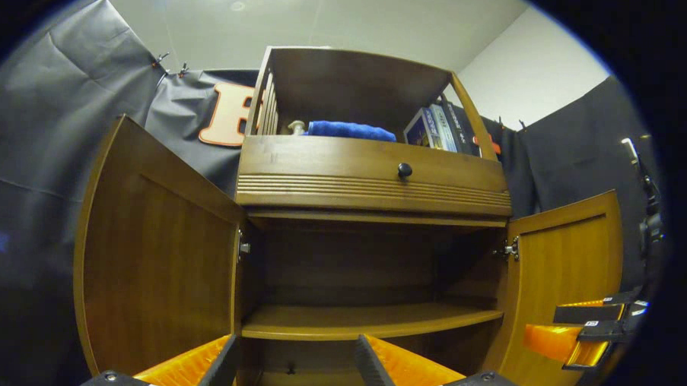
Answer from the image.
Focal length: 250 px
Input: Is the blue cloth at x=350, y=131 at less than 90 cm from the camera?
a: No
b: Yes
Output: b
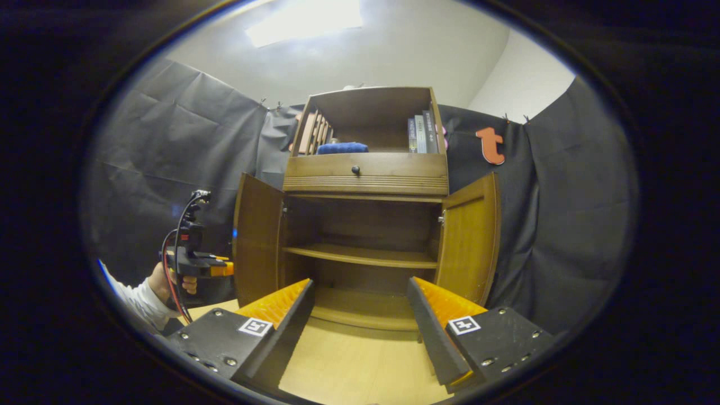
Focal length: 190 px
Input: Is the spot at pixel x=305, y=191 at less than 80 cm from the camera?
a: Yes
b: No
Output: a
